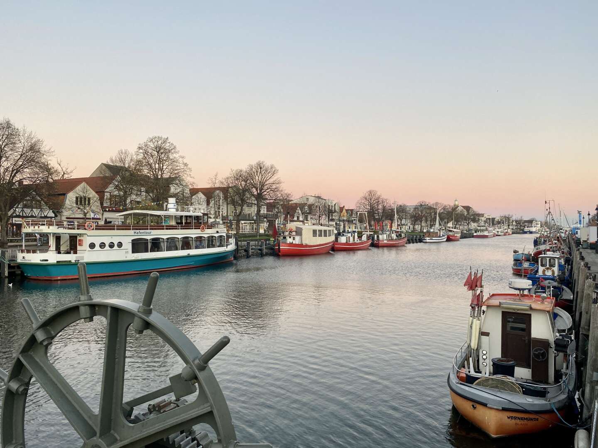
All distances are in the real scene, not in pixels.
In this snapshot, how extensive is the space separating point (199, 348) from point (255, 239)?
5779cm

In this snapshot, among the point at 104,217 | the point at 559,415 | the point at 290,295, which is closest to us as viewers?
the point at 559,415

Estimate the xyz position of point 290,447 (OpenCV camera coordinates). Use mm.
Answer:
(-220, 5531, 10391)

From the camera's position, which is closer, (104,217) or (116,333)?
(116,333)

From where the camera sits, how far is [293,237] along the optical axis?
6719 centimetres

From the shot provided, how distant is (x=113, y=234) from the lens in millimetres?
38656

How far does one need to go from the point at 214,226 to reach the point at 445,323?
128ft

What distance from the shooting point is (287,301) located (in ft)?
93.8

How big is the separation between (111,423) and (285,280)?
32929 millimetres

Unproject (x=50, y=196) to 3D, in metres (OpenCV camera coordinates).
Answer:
(-33.64, -3.79, 56.97)

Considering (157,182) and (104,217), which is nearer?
(157,182)

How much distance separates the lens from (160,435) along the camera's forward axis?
18.5 feet

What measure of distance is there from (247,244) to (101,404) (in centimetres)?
5626

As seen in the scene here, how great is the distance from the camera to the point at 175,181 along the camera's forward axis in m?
60.9

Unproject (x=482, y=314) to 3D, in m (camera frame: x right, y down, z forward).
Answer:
(6.58, 3.23, 15.06)

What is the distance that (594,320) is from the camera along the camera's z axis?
11586 millimetres

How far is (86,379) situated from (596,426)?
14.4m

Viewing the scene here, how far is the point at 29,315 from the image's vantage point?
6641mm

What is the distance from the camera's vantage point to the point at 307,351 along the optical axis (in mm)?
17641

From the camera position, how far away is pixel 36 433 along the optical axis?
35.4ft

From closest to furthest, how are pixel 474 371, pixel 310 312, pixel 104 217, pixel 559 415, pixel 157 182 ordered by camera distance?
1. pixel 559 415
2. pixel 474 371
3. pixel 310 312
4. pixel 157 182
5. pixel 104 217

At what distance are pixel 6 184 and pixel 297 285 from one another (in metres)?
33.8
